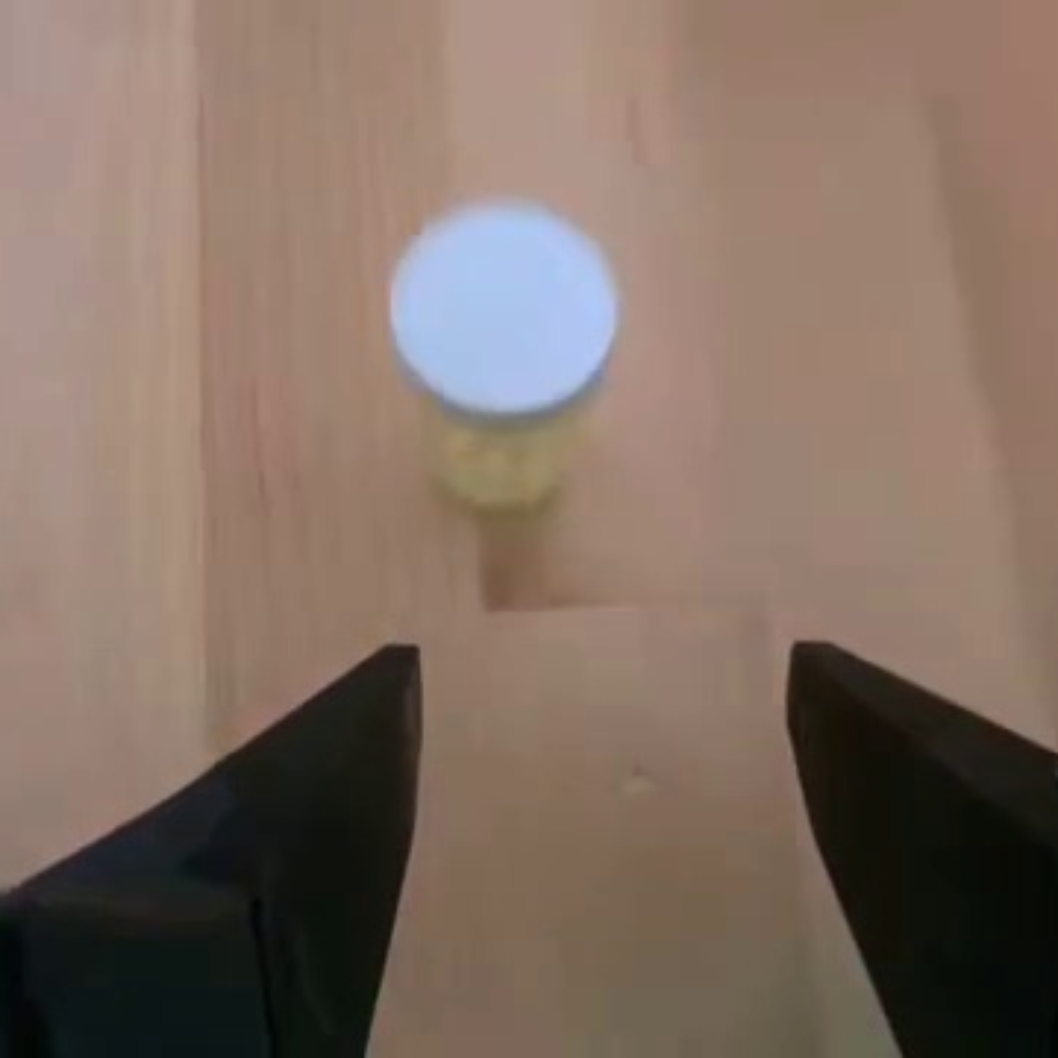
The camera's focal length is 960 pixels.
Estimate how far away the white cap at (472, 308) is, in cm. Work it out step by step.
Actual size ≈ 2.7 cm
Endpoints: (392, 308), (618, 308)
Size in pixels = 618 - 392 = 226 px
Distance = focal length * actual size / size in pixels = 960 * 2.7 / 226 = 11.5 cm
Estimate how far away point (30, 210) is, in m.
0.183
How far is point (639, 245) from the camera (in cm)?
18.8
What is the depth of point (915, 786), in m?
0.081
